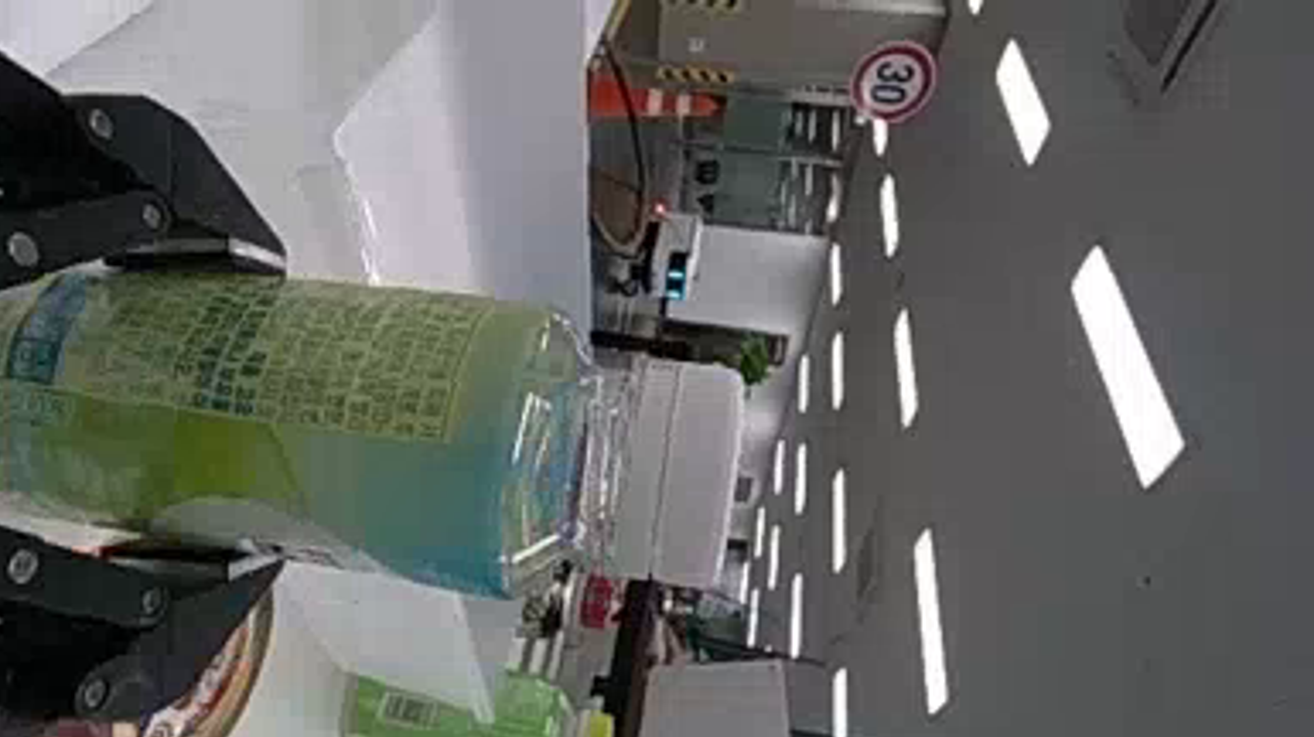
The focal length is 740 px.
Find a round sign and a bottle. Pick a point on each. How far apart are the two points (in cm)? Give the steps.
Round sign: pixel (895, 80), depth ~ 424.2 cm
Bottle: pixel (325, 421), depth ~ 11.4 cm
Difference in the image plane ~ 261.4 cm
Depth difference = 424.2 - 11.4 = 412.8 cm
Distance = sqrt(difference in the image plane**2 + depth difference**2) = sqrt(261.4**2 + 412.8**2) = 488.6 cm
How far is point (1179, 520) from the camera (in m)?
2.635
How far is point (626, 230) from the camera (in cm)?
207.2
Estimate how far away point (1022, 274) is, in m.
4.193
